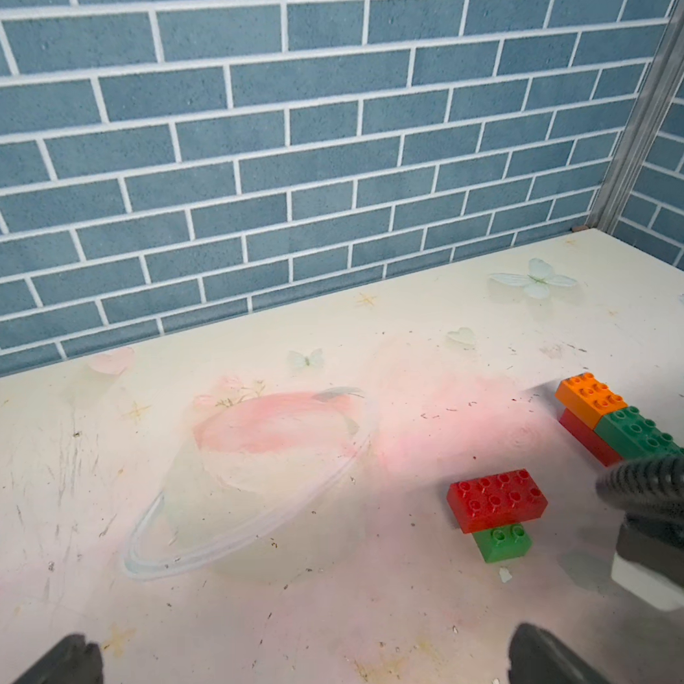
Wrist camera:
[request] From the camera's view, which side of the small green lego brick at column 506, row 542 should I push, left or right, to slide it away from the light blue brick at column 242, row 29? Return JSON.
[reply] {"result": "left"}
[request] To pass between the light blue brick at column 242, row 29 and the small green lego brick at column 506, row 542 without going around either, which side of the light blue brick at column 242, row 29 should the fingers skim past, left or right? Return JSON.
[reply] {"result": "right"}
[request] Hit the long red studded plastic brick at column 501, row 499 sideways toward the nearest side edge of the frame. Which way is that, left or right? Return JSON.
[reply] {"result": "right"}
